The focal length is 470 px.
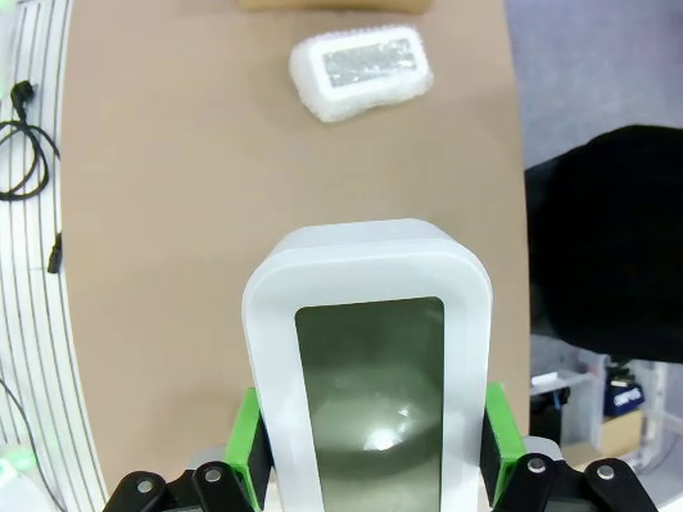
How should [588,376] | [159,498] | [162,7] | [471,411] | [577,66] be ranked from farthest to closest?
[577,66] > [588,376] > [162,7] > [471,411] > [159,498]

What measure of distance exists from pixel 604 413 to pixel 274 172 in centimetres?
163.6

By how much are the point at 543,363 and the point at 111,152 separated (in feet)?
5.006

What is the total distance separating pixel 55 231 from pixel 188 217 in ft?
0.930

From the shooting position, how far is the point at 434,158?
1.862ft

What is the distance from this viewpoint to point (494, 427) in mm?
114

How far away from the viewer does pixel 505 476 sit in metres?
0.103

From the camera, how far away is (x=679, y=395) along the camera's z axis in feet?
5.456

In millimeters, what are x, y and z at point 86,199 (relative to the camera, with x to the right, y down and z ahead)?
(-315, -72, 518)

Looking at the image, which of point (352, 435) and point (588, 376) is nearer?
point (352, 435)

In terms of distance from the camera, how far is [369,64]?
0.491 metres

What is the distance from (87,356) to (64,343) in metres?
0.169

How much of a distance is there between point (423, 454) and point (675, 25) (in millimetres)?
2552

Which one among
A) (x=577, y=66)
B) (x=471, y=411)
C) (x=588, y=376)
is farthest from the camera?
(x=577, y=66)

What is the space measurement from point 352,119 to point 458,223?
18.5 cm

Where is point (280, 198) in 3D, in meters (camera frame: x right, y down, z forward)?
(-0.072, -0.068, 0.547)

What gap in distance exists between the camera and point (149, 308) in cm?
53.2

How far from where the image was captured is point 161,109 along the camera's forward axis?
0.526 metres

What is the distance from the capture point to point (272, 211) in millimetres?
547

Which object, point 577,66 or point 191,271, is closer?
point 191,271

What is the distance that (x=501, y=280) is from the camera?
584 millimetres

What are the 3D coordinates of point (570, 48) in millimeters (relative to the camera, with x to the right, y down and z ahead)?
(901, -843, 1588)

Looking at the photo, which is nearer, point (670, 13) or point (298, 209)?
point (298, 209)
